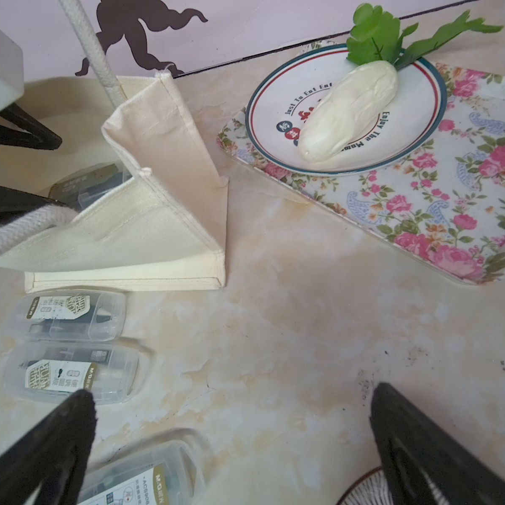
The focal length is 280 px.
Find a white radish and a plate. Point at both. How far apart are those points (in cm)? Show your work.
White radish: pixel (342, 118), depth ≈ 26.4 cm
Plate: pixel (292, 90), depth ≈ 35.7 cm
Gap in the image plane ≈ 7.6 cm
Depth gap = 35.7 − 26.4 = 9.3 cm
Total distance = √(gap in the image plane² + depth gap²) = √(7.6² + 9.3²) = 12.0 cm
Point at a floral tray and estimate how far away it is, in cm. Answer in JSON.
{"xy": [458, 204], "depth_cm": 24.6}
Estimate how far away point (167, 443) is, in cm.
21.1
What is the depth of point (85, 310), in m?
0.270
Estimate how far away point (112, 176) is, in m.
0.269
